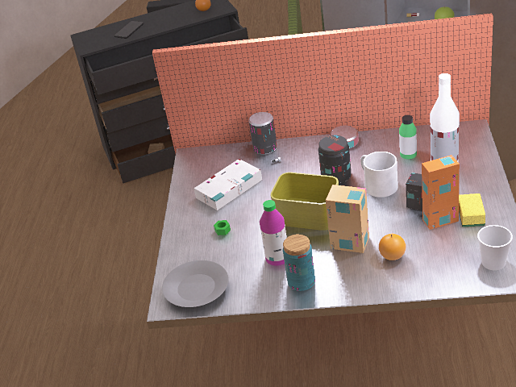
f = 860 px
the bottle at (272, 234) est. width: 6 centimeters
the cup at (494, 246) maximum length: 11 centimeters
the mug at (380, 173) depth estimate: 230 centimeters
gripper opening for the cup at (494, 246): 7 centimeters
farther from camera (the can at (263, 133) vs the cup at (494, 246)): The can
